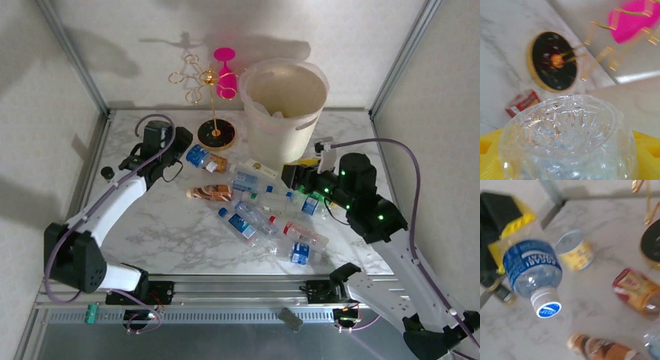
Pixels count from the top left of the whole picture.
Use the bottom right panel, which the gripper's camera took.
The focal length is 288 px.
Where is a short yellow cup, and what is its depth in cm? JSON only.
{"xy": [575, 250], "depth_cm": 63.4}
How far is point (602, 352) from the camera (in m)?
0.431
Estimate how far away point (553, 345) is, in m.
0.566
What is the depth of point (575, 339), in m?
0.507
